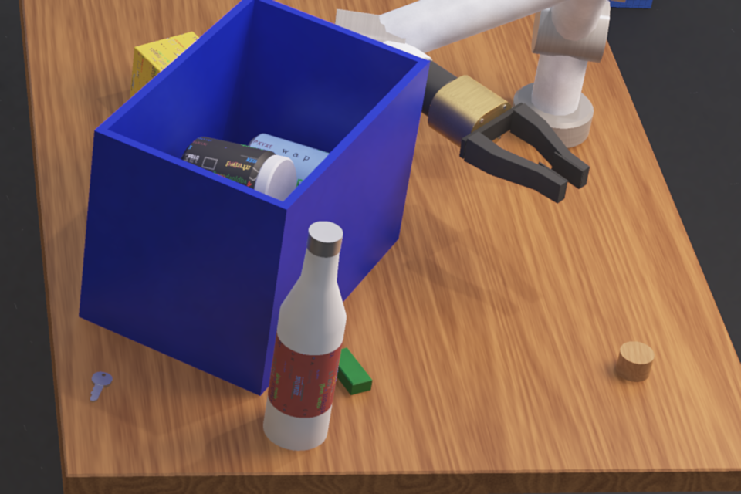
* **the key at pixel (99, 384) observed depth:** 2.4 meters
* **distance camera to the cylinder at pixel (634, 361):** 2.5 meters
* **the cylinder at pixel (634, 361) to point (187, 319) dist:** 0.4 meters
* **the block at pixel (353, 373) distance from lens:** 2.4 meters
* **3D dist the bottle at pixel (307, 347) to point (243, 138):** 0.4 meters
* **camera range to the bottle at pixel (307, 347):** 2.3 meters
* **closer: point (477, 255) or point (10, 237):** point (477, 255)
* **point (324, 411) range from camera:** 2.3 meters
